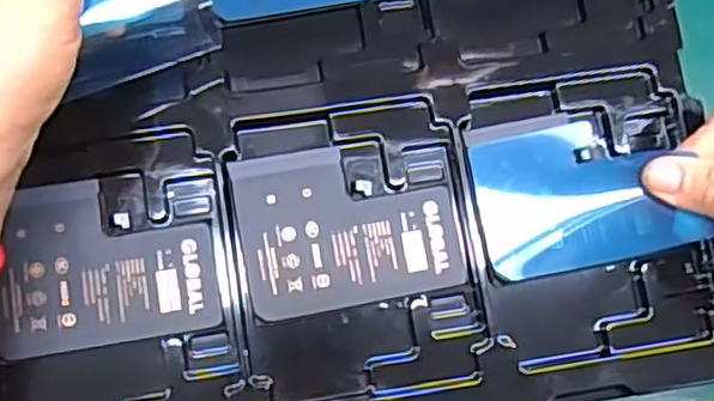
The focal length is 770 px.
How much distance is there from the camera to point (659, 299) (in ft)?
1.073

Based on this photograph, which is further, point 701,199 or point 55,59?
point 701,199

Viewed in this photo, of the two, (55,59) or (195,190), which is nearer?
(55,59)

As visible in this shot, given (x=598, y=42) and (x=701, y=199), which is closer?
(x=701, y=199)

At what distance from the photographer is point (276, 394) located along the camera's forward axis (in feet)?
0.992

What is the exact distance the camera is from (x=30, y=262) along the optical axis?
30.2 centimetres

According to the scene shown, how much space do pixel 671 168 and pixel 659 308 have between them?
0.061m

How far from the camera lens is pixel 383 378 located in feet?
1.020

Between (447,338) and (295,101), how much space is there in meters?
0.117

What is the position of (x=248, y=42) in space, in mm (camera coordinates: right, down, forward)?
(-47, -68, 327)

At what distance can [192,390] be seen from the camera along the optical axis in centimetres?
30.0

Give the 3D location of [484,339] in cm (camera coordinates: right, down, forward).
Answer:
(5.2, 5.6, 31.4)

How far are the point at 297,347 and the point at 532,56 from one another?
0.161m

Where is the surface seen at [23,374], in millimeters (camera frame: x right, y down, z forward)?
(-139, 72, 319)

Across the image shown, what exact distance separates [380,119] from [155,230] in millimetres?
104

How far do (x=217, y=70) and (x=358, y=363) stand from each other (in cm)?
13.5

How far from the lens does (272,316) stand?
0.310 metres

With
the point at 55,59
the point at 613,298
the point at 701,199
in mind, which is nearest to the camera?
the point at 55,59

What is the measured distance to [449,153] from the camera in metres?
0.326

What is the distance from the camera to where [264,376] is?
0.302 meters

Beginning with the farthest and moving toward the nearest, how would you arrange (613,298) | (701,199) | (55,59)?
1. (613,298)
2. (701,199)
3. (55,59)

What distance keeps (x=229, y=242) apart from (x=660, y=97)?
0.196 metres

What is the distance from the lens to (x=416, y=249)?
319 mm
